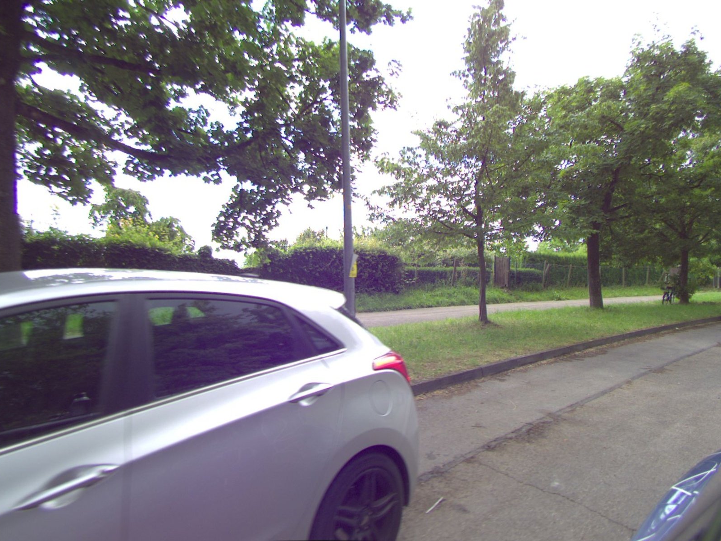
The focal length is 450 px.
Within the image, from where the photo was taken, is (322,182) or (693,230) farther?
(693,230)

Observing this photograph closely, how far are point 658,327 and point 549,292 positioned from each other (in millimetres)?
14486

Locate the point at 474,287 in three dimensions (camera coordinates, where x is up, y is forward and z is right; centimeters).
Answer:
(-82, 2244, 554)

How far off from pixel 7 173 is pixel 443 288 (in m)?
18.7

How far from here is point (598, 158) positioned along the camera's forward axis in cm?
1327

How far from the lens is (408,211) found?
995 centimetres

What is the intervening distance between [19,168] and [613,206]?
647 inches

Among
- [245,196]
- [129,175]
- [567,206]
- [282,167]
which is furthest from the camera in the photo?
[567,206]

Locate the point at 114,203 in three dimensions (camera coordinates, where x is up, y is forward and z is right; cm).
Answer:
(324, 2145, -1231)

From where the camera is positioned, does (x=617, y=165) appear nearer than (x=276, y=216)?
No

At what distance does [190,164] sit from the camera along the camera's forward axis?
6.53 metres

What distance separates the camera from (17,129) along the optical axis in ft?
15.3

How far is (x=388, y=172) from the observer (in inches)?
418

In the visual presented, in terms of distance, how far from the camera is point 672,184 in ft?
47.1

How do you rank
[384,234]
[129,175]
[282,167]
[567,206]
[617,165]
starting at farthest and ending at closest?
[567,206], [617,165], [384,234], [282,167], [129,175]

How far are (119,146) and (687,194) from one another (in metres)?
17.4

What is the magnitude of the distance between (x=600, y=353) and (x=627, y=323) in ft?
13.0

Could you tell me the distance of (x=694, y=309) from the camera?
15.8 m

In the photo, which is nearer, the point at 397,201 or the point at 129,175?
the point at 129,175

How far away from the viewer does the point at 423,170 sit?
33.4ft

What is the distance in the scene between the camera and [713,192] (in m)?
16.5

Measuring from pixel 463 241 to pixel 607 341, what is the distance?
4079 mm

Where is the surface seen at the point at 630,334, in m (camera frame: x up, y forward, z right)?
(-1.37, 10.52, 6.01)
